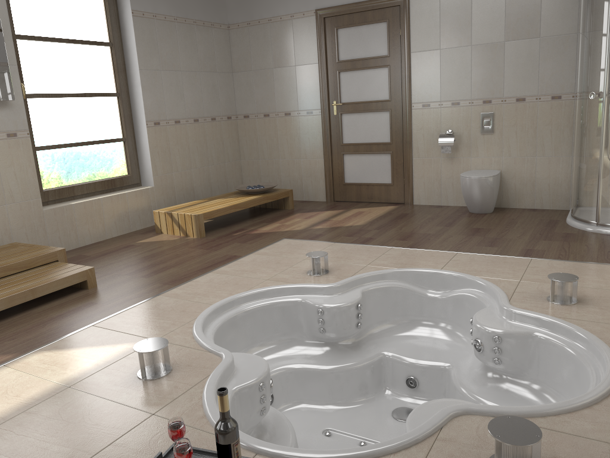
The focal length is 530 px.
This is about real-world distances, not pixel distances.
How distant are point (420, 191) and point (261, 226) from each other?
1773 mm

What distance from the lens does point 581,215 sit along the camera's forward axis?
14.1 feet

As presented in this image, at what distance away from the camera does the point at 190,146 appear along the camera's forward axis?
5960 millimetres

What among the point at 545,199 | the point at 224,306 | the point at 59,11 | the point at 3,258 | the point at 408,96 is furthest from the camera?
the point at 408,96

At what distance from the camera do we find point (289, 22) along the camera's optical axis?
5976 mm

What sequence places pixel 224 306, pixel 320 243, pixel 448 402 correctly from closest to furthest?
pixel 448 402 < pixel 224 306 < pixel 320 243

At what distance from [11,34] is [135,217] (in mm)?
1929

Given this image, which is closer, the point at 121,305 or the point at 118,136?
the point at 121,305

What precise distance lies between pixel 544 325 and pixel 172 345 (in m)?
1.83

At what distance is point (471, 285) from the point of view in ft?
10.6

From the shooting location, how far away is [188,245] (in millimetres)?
4568

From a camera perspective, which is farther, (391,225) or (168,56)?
(168,56)

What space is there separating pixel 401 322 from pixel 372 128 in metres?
2.89

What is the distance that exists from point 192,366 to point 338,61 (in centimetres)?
431

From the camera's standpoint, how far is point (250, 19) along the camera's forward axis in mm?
6230

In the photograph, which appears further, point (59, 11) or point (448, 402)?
point (59, 11)

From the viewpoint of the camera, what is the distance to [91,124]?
5045 mm

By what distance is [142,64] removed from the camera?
530cm

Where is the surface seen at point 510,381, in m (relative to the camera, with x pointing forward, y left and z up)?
(2.71, -1.05, -0.78)

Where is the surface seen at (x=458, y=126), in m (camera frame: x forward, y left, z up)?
(5.29, -1.54, 1.03)

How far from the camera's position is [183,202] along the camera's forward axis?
19.4 ft

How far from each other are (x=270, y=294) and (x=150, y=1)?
365cm

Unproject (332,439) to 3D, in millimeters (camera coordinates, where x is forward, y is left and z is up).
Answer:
(2823, -145, -1126)
